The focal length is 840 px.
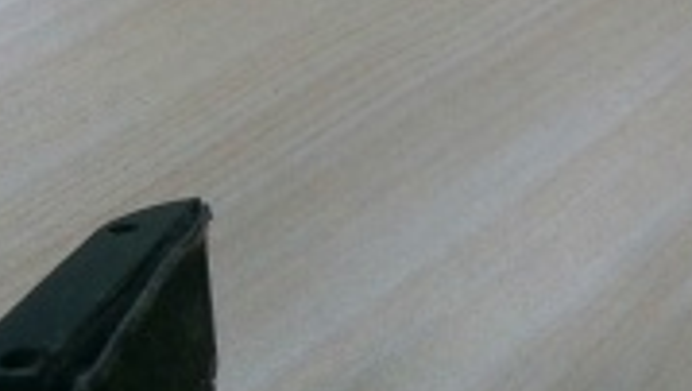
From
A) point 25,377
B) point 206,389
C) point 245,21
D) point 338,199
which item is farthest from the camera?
point 245,21

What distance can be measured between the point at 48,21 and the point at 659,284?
12.5cm

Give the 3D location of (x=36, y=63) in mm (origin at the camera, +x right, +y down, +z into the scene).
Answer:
(-57, -25, 165)

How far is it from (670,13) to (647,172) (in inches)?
1.57

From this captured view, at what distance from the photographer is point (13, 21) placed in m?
0.17

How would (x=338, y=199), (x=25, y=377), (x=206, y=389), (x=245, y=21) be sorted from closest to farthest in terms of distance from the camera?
1. (x=25, y=377)
2. (x=206, y=389)
3. (x=338, y=199)
4. (x=245, y=21)

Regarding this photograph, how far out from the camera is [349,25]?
0.17 meters

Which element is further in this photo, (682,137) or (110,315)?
(682,137)

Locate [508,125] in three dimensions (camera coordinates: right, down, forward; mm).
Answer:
(30, -13, 151)

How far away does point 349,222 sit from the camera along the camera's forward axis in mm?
143

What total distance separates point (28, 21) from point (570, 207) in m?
0.11

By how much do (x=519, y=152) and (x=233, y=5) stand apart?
0.213 ft

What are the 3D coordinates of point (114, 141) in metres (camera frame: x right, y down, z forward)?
(-0.040, -0.010, 0.155)

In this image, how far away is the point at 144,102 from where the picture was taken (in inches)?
6.25

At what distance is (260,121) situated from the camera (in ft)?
0.51

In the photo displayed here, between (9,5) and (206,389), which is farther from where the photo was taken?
(9,5)

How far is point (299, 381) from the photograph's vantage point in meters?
0.13

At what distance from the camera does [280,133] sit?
15.3 cm

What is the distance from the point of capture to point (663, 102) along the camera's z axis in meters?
0.15

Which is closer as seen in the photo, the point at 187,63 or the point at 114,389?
the point at 114,389

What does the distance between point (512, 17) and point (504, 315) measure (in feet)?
0.21

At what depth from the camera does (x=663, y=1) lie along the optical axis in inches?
6.49

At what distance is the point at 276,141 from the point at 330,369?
0.04 meters
